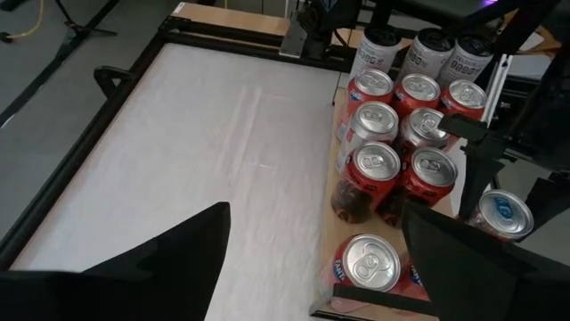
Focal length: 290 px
What planar move lines the claw up with the red aluminium soda can at (416, 92), no forward motion? A rough figure will do.
Answer:
Right: 170 mm, up: 11 mm
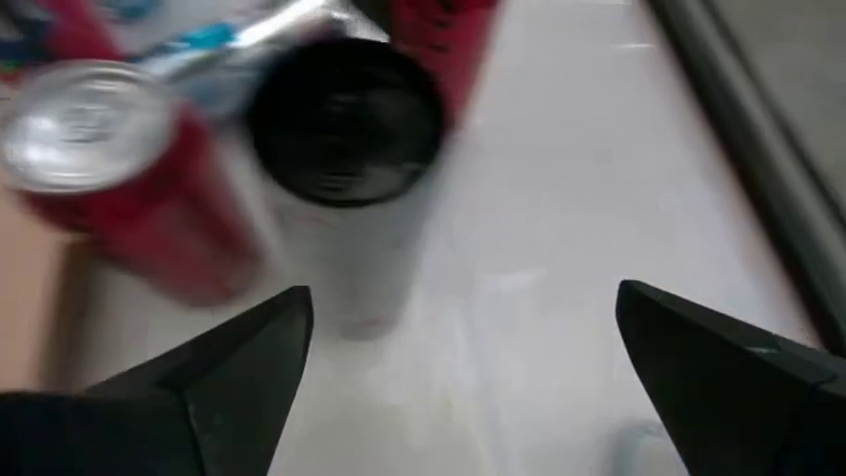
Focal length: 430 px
What planar move lines the claw up with the red can at (439, 27), no forward motion? A rough figure will do.
Answer:
Left: 2 mm, up: 78 mm
